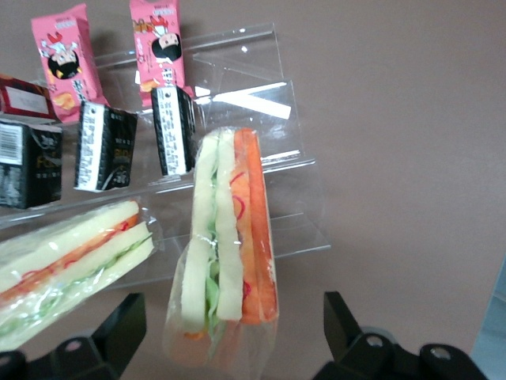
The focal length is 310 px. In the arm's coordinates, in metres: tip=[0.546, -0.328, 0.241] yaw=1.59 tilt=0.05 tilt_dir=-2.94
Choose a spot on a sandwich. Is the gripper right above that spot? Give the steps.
Sandwich: at (55, 265)
Going straight down, the gripper lands at: (238, 290)
Error right in the picture ≈ -0.125 m
Error up in the picture ≈ 0.002 m
Picture right, in the arm's axes = (cos(yaw), sin(yaw)) = (cos(1.59), sin(1.59)) = (-0.019, 1.000)
Picture up, in the arm's axes = (-sin(yaw), cos(yaw)) = (-1.000, -0.019)
Move = error right · picture right + error up · picture up = -0.125 · (-0.019, 1.000) + 0.002 · (-1.000, -0.019) = (0.000, -0.125) m
Goal = tip + move = (0.546, -0.328) + (0.000, -0.125) = (0.546, -0.453) m
Distance to move = √(0.000² + (-0.125)²) = 0.125 m
Lined up (within 0.02 m)? 0.125 ≥ 0.02, so no
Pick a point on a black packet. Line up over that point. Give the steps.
Black packet: at (30, 148)
Going straight down, the gripper lands at: (238, 290)
Error right in the picture ≈ -0.183 m
Error up in the picture ≈ 0.085 m
Picture right, in the arm's axes = (cos(yaw), sin(yaw)) = (cos(1.59), sin(1.59)) = (-0.019, 1.000)
Picture up, in the arm's axes = (-sin(yaw), cos(yaw)) = (-1.000, -0.019)
Move = error right · picture right + error up · picture up = -0.183 · (-0.019, 1.000) + 0.085 · (-1.000, -0.019) = (-0.082, -0.185) m
Goal = tip + move = (0.546, -0.328) + (-0.082, -0.185) = (0.464, -0.513) m
Distance to move = √((-0.082)² + (-0.185)²) = 0.202 m
Lined up before moving (within 0.02 m)? 0.202 ≥ 0.02, so no
